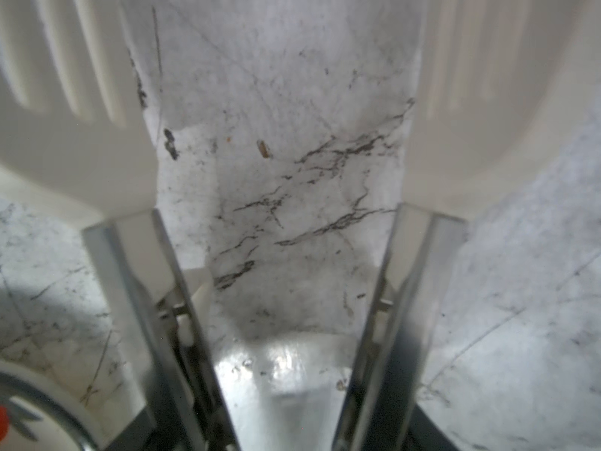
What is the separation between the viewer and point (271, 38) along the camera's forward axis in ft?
0.245

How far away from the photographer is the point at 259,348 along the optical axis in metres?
0.098

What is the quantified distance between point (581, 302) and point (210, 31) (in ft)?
0.512

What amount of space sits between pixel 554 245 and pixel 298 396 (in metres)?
0.107

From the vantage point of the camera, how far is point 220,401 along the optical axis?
7.4cm

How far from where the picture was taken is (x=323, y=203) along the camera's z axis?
87 mm

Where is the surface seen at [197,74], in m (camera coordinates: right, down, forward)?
(-0.032, -0.044, 0.076)

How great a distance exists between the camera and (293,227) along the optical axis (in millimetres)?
88

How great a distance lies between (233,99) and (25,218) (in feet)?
0.270

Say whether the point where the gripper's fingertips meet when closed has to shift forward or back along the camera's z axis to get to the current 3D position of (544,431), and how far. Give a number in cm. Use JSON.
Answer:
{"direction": "forward", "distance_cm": 1.7}

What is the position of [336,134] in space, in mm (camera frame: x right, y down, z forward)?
(11, -28, 82)

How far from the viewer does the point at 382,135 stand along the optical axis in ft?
0.273

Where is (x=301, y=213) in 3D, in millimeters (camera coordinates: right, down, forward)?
(0, -4, 87)

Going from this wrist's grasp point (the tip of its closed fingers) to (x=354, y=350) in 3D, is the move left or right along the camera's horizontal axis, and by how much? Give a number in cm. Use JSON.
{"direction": "right", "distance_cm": 2.8}

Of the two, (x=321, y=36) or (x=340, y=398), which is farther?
(x=340, y=398)

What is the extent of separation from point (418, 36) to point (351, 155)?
0.038 m

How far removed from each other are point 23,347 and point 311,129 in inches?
5.19

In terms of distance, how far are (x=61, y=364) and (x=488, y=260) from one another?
0.164 meters

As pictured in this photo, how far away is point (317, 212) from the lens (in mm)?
87

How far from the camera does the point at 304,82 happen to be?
0.078 meters

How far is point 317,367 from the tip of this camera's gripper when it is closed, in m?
0.015

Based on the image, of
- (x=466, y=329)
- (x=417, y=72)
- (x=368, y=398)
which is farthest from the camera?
(x=466, y=329)

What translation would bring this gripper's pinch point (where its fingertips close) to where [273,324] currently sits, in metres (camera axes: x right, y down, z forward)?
(-0.003, -0.013, 0.000)

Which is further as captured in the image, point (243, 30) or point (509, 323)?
point (509, 323)

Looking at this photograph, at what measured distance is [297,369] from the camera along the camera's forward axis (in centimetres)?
10.1

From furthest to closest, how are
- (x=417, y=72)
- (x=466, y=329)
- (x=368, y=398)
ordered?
(x=466, y=329), (x=417, y=72), (x=368, y=398)

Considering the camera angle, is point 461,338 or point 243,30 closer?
point 243,30
